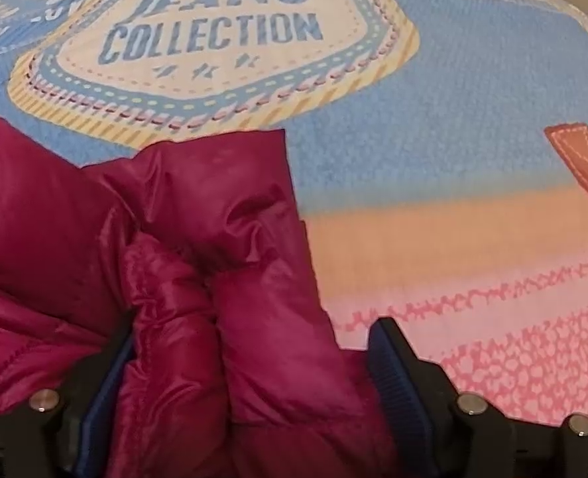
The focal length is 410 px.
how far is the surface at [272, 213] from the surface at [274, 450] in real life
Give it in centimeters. About 6.2 cm.
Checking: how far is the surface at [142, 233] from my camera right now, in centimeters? About 11.4 cm.
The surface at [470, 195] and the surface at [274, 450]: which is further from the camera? The surface at [470, 195].
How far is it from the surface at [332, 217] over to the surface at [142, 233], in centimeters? About 7.5 cm.
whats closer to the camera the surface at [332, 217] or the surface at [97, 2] The surface at [332, 217].
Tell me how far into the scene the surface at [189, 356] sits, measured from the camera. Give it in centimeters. About 9.3 cm.
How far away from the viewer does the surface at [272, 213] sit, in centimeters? About 11.1 cm.
